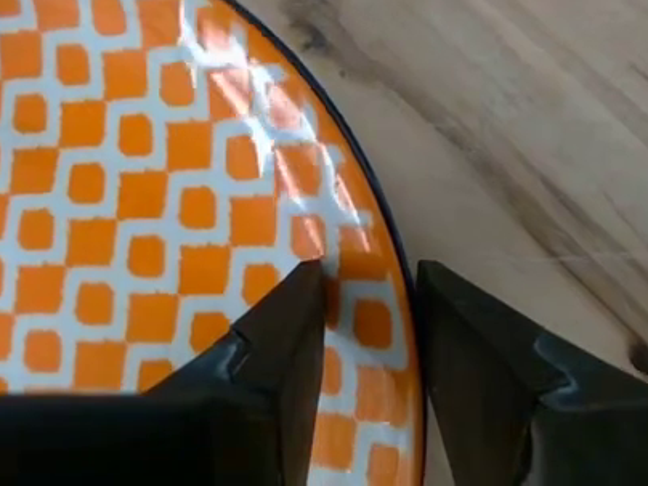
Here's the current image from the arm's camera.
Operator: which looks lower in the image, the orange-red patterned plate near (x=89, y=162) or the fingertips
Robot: the fingertips
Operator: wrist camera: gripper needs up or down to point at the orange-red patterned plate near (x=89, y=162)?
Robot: up
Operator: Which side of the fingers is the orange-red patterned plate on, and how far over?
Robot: left by 6.6 cm
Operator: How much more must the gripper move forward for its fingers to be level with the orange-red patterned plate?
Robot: approximately 2.0 cm
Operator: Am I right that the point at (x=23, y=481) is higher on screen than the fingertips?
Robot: no
